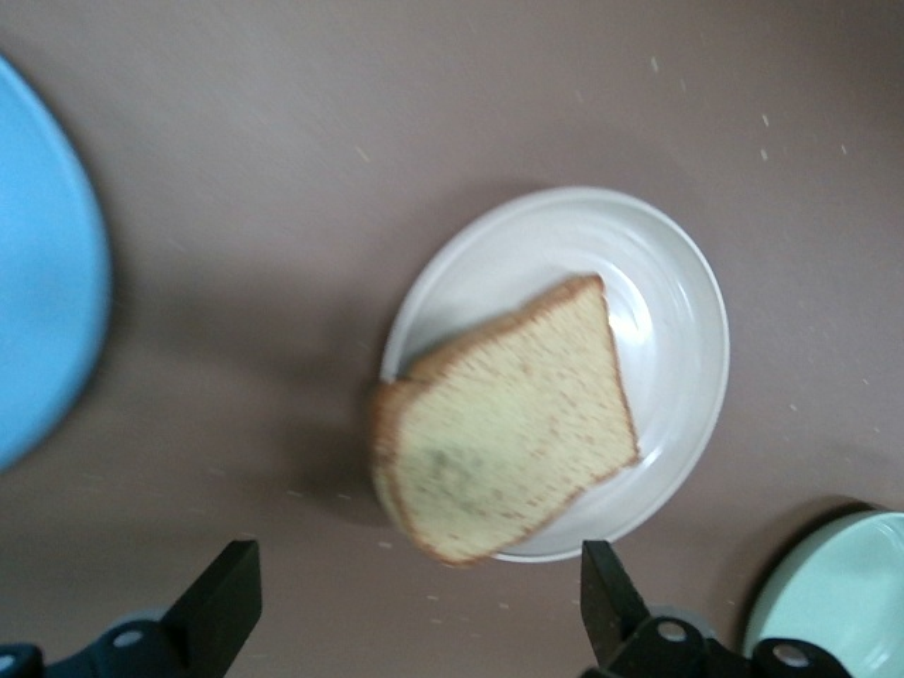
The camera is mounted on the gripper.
Query: Which side edge, left or right, could the blue plate located at (54, 254) reach with the shorter sideways trip?
A. left
B. right
Result: A. left
Query: Imagine wiping the image blank with a sideways stroke beginning at the right border. Does the blue plate located at (54, 254) vanish ahead of the centre point?
A. yes
B. no
Result: B. no
